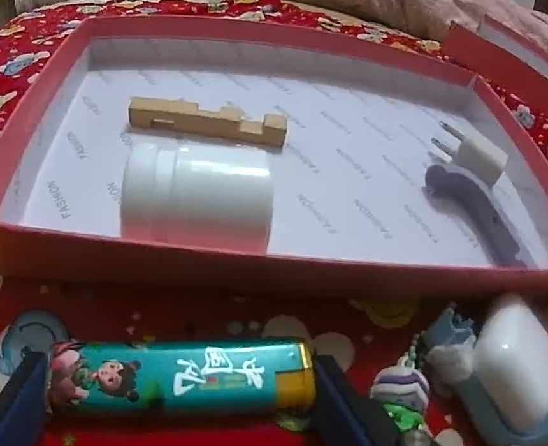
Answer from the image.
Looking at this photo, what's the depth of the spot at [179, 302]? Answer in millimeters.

125 mm

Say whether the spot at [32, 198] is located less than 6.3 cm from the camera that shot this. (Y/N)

N

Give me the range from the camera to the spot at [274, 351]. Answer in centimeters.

11.1 cm

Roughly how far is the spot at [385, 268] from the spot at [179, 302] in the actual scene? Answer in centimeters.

6.8 cm

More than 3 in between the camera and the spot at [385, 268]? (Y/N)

Y

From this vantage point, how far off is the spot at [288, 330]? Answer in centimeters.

12.8 cm

